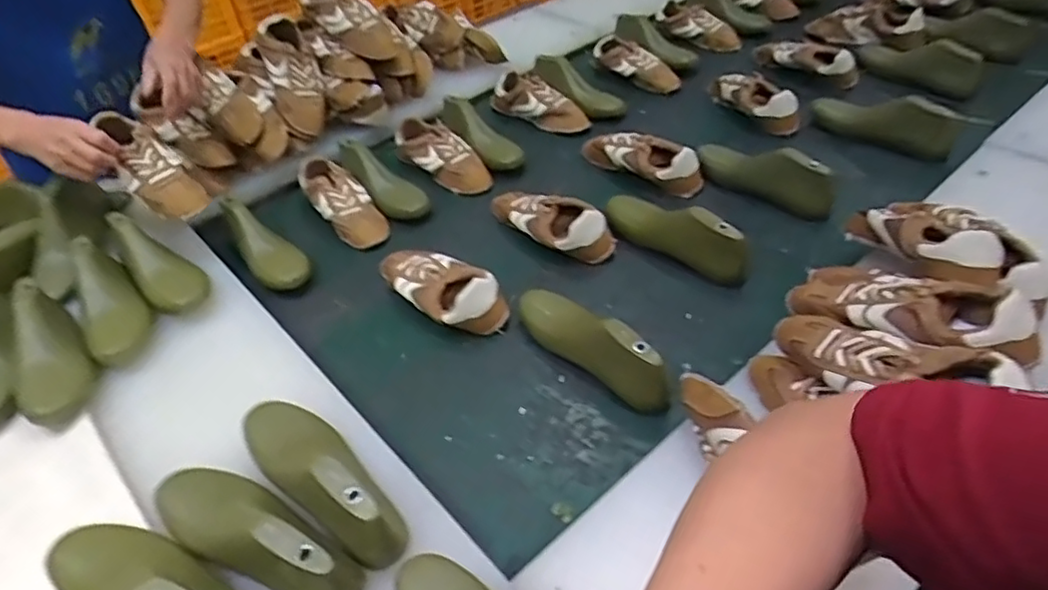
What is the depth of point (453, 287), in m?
0.87
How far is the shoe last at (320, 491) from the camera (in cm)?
62.6
